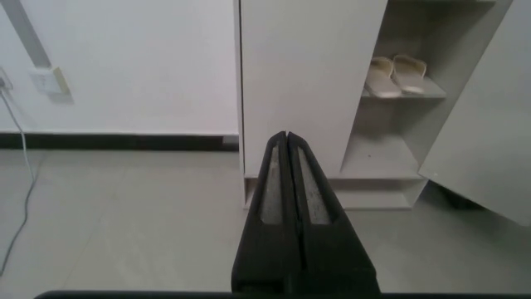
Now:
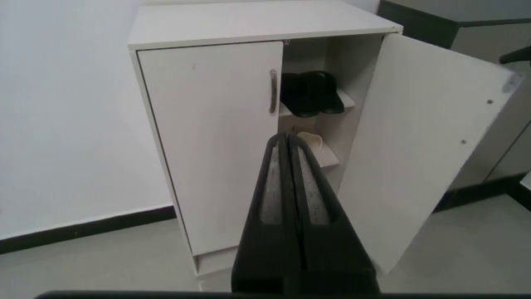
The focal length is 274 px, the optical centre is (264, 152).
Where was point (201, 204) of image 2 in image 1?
[279, 96]
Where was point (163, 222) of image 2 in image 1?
[225, 153]
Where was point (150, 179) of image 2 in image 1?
[221, 97]
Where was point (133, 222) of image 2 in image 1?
[196, 146]
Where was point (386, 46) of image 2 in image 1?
out of view
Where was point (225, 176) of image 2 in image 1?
[317, 56]
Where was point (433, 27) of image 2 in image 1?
out of view
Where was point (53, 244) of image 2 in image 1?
[120, 153]
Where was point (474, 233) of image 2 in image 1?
out of view
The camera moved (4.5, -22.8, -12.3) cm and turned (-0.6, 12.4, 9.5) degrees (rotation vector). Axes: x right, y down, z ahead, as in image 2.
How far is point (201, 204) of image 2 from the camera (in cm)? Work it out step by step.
Same point in image 1: (279, 96)
Lens distortion: small
With the camera's turn undone = (279, 96) rotated by (0.6, -12.4, -9.5) degrees = (210, 95)
Disparity in y = 95 - 204 = -109 px
Pixels from centre = 95 - 152 = -57 px
Depth = (focal length * move down - pixels from centre * move ahead) / disparity = (274 * (-22.8) - (-57) * (-12.3)) / (-109) = (-6247.2 - 701.1) / (-109) = -6948.3 / (-109) = 63.7 cm
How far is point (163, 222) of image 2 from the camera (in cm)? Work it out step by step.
Same point in image 1: (225, 153)
Lens distortion: small
With the camera's turn undone = (225, 153) rotated by (0.6, -12.4, -9.5) degrees = (162, 162)
Disparity in y = 162 - 222 = -60 px
Pixels from centre = 162 - 152 = 10 px
Depth = (focal length * move down - pixels from centre * move ahead) / disparity = (274 * (-22.8) - 10 * (-12.3)) / (-60) = (-6247.2 - (-123)) / (-60) = -6124.2 / (-60) = 102.1 cm
